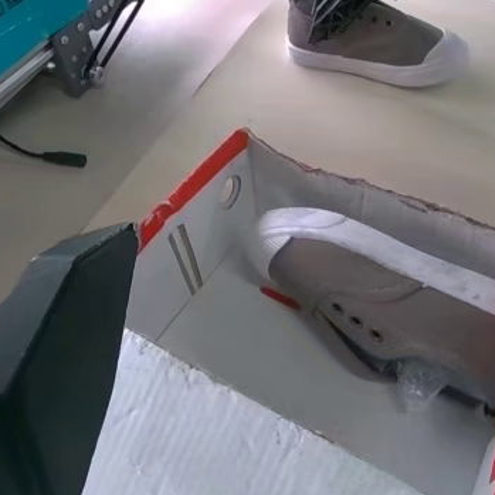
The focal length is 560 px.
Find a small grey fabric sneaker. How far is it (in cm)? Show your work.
Location: (390, 47)
Edge pixels: (289, 22), (466, 60)
Apparent size = sqrt((466 - 289)^2 + (60 - 22)^2) = 181 px
Real size ≈ 16.0 cm
Depth = focal length * real size / apparent size = 560 * 16.0 / 181 = 49.5 cm
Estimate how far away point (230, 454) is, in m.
0.22
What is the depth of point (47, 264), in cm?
7.7
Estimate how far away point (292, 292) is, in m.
0.32
